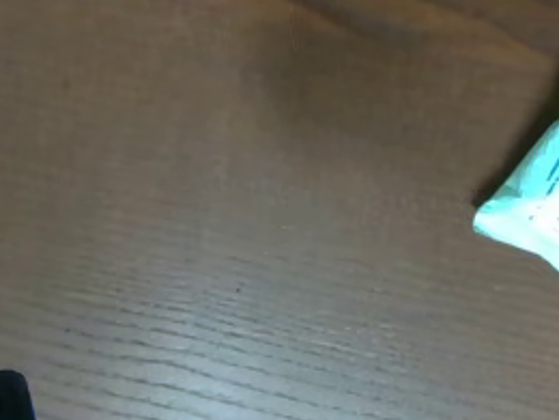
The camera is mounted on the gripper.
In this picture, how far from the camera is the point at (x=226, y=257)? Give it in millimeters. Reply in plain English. The z-distance from the camera to the point at (x=226, y=257) is 266mm.
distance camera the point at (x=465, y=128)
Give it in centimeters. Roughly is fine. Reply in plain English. The point at (x=465, y=128) appears at a camera distance of 26cm.
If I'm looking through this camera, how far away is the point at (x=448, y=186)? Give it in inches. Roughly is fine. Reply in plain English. Relative to the camera, the point at (x=448, y=186) sits at a depth of 10in.
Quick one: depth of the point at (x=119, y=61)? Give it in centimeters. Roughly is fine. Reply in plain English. The z-distance from the camera to the point at (x=119, y=61) is 27cm.
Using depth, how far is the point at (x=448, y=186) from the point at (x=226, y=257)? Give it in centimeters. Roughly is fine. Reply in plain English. The actual distance between the point at (x=448, y=186) and the point at (x=226, y=257) is close to 9cm.
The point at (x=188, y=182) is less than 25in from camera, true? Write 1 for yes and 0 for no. 1
